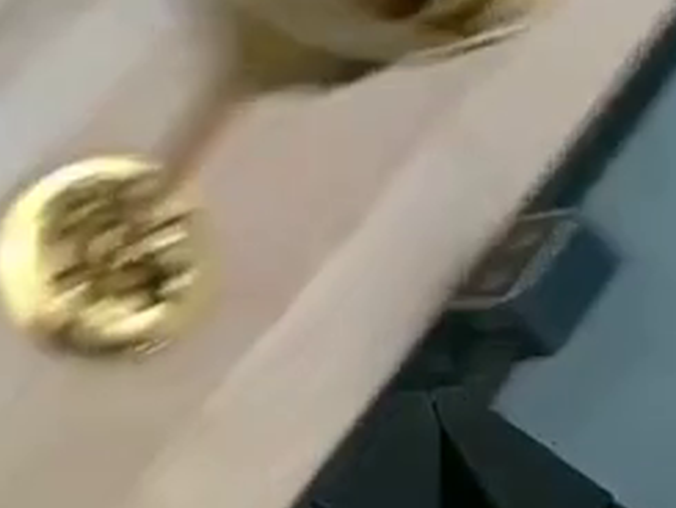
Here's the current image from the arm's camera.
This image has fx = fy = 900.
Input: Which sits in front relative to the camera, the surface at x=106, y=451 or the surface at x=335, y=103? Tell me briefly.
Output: The surface at x=106, y=451 is the nearer one.
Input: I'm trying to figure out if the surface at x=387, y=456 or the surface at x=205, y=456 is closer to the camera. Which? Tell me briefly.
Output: The surface at x=387, y=456 is nearer.
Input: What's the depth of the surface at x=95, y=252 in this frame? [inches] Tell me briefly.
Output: About 11.6 inches.
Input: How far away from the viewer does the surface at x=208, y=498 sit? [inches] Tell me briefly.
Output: Its depth is about 11.7 inches.
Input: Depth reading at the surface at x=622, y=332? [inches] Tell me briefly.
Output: I'd say 54.4 inches.
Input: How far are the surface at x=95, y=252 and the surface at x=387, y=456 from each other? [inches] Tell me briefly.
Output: approx 8.9 inches
